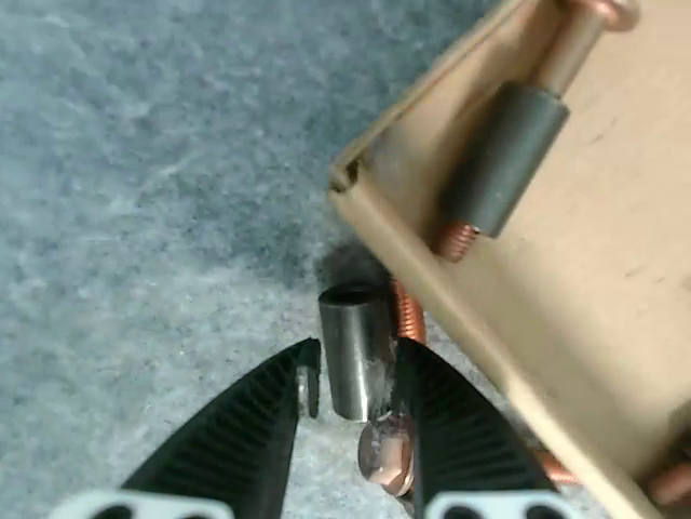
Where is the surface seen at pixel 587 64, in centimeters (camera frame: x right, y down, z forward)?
(5.8, -4.9, 12.3)

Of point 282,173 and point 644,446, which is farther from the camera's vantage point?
point 644,446

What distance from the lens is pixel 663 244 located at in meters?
0.136

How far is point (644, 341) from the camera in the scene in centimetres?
14.3

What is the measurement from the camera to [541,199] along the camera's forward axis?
0.431 ft

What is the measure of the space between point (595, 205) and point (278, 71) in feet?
0.298

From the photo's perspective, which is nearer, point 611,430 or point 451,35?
point 451,35

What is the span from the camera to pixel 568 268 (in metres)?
0.137

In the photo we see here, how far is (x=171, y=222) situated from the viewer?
132 mm

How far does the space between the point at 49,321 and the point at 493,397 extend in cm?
13.1

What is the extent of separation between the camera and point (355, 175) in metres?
0.083

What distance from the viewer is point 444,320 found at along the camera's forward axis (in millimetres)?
85

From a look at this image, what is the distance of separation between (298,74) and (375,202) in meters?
0.059

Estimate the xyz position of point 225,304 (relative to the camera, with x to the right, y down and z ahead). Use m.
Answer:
(-0.038, 0.013, 0.138)

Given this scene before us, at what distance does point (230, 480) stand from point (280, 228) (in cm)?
6.9

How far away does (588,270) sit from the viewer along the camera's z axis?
0.137 meters

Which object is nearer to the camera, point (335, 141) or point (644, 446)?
point (335, 141)
